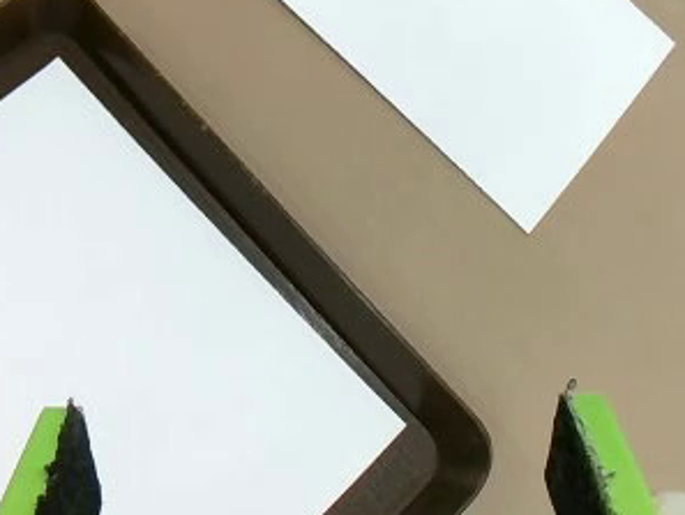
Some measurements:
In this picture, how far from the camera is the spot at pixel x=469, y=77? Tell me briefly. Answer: It's roughly 0.538 meters from the lens.
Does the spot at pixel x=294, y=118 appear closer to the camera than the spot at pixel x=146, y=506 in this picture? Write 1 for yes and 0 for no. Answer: 0
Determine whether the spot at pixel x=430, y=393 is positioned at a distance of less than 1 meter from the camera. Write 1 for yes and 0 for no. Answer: 1
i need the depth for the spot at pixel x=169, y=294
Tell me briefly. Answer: 0.452 meters from the camera.
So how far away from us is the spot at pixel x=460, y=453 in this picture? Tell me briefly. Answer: Roughly 0.459 meters.
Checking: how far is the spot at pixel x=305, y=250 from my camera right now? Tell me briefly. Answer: Around 0.457 meters.
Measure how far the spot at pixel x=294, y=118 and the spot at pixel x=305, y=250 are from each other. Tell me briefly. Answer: Looks like 0.092 meters.
